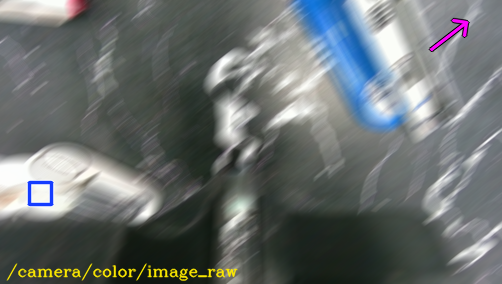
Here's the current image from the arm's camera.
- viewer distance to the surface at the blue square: 4.9 inches
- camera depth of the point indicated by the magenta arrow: 4.4 inches
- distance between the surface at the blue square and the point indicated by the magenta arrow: 8.3 inches
